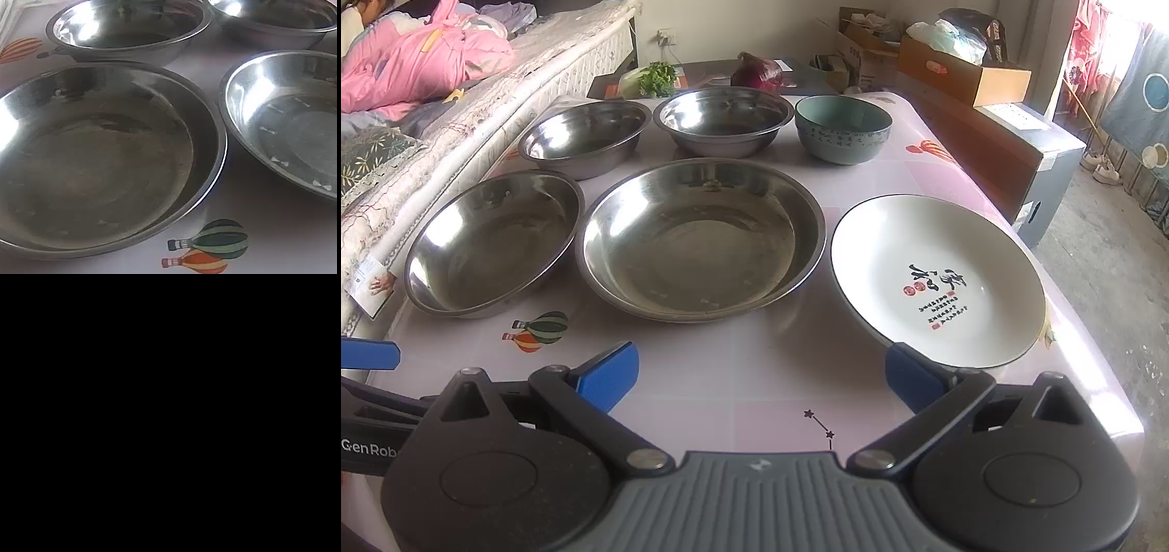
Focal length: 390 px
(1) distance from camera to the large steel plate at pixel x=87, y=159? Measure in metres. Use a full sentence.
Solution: From where the picture was taken, the large steel plate at pixel x=87, y=159 is about 0.295 meters away.
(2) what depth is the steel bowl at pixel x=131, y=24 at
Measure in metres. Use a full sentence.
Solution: By my estimate, the steel bowl at pixel x=131, y=24 is 0.438 meters from the camera.
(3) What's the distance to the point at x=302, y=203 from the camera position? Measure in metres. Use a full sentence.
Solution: The camera is separated from the point at x=302, y=203 by 0.261 meters.
